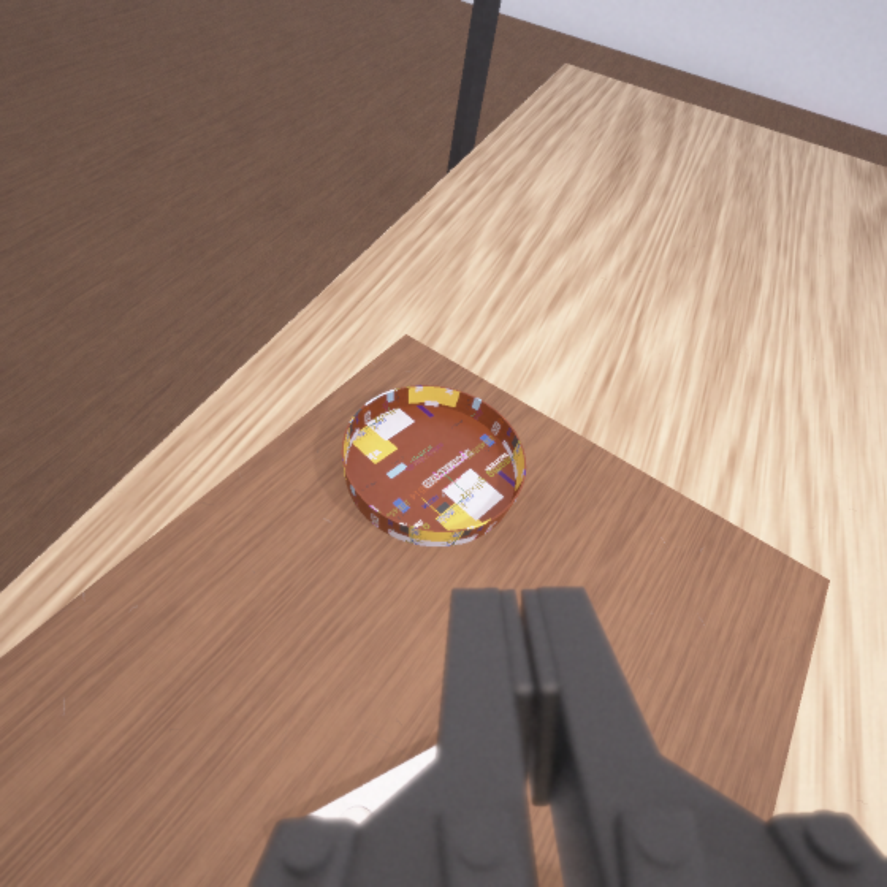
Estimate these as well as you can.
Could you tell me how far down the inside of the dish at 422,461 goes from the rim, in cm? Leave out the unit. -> 1.7
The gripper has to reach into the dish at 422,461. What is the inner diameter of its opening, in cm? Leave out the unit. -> 11.5
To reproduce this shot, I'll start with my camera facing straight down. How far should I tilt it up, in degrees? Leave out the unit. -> 40
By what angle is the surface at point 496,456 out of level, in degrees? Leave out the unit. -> 0
